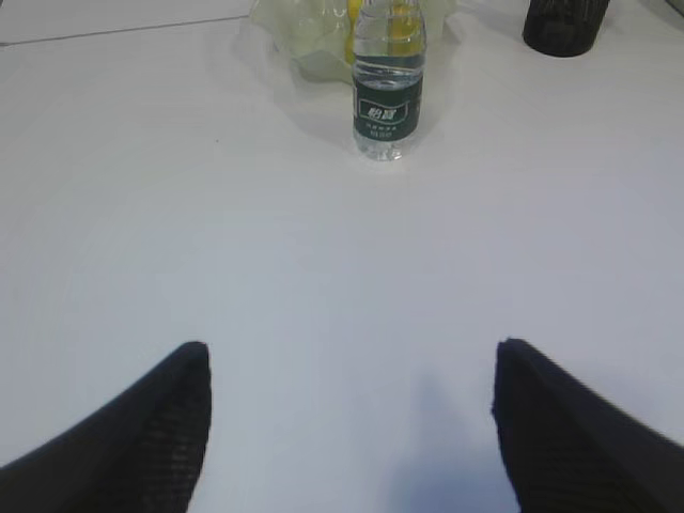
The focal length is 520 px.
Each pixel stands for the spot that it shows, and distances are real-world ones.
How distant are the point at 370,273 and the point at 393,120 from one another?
13.6cm

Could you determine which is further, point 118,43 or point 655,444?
point 118,43

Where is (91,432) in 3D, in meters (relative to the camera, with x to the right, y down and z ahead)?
(-0.039, 0.030, 0.081)

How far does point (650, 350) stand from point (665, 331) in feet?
0.069

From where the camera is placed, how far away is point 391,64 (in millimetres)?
412

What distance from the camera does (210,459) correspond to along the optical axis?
0.326 m

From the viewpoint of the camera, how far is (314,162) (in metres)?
0.493

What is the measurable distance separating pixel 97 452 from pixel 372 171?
0.424m

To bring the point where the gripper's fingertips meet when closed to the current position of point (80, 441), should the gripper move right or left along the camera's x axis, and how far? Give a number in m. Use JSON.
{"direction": "left", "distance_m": 0.041}

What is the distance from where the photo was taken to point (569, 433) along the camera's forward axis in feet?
0.277

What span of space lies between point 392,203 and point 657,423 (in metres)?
0.248

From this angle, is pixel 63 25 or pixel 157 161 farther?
pixel 63 25

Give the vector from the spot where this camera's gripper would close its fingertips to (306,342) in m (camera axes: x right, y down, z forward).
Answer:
(-0.029, 0.043, 0.254)

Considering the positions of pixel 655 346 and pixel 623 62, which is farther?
pixel 623 62

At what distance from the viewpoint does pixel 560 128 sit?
0.517m

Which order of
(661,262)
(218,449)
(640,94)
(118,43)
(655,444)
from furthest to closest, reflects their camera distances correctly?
(118,43) → (640,94) → (661,262) → (218,449) → (655,444)

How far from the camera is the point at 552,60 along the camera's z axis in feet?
1.935

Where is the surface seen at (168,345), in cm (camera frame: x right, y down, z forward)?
(-12.5, 7.6, 37.5)

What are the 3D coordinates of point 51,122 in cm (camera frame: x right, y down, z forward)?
(-29.5, -11.7, 53.5)

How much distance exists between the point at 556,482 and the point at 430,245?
0.344m

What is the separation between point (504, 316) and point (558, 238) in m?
0.093

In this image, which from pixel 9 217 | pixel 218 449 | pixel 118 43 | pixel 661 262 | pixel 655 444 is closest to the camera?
pixel 655 444

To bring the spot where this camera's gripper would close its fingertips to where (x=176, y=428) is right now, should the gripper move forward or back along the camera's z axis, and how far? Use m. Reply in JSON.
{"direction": "back", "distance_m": 0.022}

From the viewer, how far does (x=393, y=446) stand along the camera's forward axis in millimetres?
329

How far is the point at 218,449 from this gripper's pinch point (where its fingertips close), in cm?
24.5

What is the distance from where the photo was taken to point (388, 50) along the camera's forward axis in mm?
406

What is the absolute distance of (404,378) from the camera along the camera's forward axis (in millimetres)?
357
